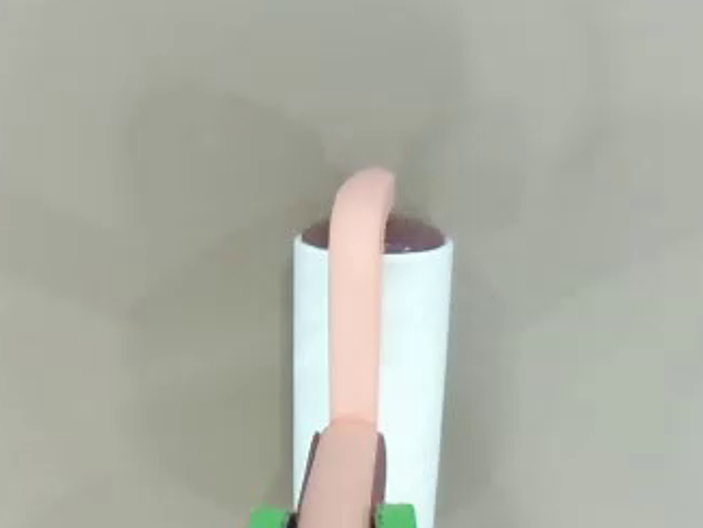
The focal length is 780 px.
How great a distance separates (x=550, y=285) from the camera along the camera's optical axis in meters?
0.255

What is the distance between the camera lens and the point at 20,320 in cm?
23.0

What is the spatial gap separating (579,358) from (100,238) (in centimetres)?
16.3

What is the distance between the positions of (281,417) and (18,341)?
0.290 ft

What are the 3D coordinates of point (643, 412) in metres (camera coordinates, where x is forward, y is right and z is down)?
(0.272, 0.108, 0.053)

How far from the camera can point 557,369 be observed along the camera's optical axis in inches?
10.32

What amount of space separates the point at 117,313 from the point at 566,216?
0.147 metres

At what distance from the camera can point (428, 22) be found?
0.231 m

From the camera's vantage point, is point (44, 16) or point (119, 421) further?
point (119, 421)

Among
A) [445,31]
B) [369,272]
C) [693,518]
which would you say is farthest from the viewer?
[693,518]

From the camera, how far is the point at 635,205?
255 millimetres

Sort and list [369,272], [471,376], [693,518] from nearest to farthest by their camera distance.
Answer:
[369,272] < [471,376] < [693,518]

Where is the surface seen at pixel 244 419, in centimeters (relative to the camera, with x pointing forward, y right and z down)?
(24.8, -3.4, 5.0)

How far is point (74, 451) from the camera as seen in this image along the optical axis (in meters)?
0.242

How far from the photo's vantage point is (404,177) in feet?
0.788

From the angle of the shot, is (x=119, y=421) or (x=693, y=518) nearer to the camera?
(x=119, y=421)

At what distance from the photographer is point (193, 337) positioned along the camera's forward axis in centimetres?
24.0

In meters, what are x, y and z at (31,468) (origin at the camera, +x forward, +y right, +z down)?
(0.240, -0.107, 0.067)

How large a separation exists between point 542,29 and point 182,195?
123 mm

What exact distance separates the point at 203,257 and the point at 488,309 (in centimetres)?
9.3

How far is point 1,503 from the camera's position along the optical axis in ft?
0.793

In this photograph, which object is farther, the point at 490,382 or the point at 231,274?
the point at 490,382

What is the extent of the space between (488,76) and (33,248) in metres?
0.149
